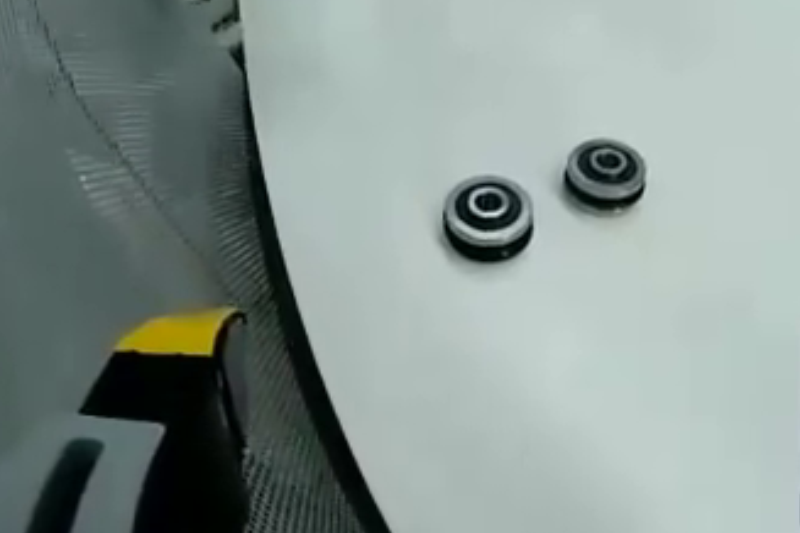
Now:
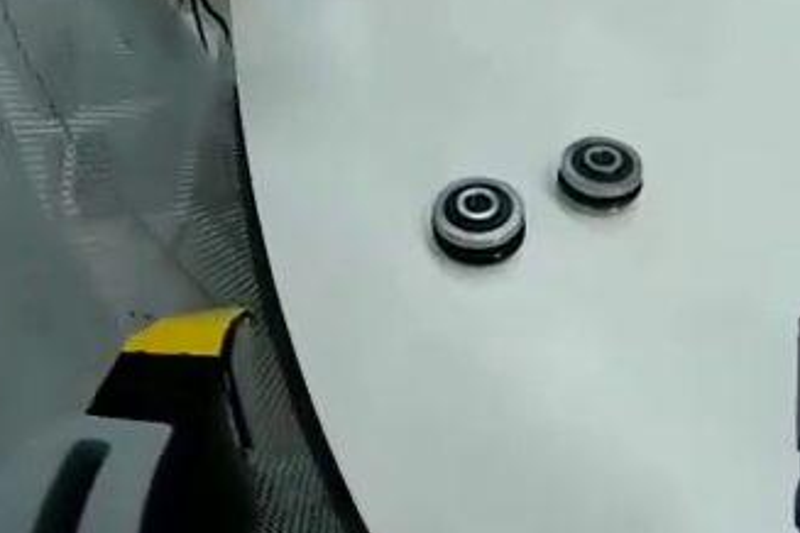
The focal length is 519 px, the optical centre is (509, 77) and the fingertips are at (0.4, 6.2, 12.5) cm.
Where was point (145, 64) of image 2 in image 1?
[158, 57]
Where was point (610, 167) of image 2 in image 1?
[614, 169]
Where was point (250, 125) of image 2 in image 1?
[260, 118]
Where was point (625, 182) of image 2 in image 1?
[629, 184]
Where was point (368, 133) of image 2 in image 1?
[377, 128]
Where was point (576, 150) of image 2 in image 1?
[582, 152]
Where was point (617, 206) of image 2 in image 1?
[621, 207]
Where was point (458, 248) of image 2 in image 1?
[468, 245]
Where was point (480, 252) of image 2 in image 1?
[489, 249]
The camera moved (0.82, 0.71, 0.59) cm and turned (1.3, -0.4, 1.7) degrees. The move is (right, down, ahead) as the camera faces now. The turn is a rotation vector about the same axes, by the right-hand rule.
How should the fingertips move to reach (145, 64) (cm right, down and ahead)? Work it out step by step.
Match in image 1: (158, 57)
Lens distortion: too large to triangulate
Depth by eye ≈ 25.6 cm
Right of the camera ≈ -21.9 cm
Down from the camera ≈ -0.7 cm
From the fingertips = (right, down, depth) - fingertips = (-21.9, -0.7, 25.6) - (0.4, 6.2, 12.5) = (-22.3, -6.9, 13.1) cm
Between the fingers? no
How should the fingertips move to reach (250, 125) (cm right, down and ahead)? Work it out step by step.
Match in image 1: (260, 118)
Lens distortion: too large to triangulate
Depth by eye ≈ 30.7 cm
Right of the camera ≈ -16.8 cm
Down from the camera ≈ 3.2 cm
From the fingertips = (right, down, depth) - fingertips = (-16.8, 3.2, 30.7) - (0.4, 6.2, 12.5) = (-17.2, -3.0, 18.2) cm
Between the fingers? no
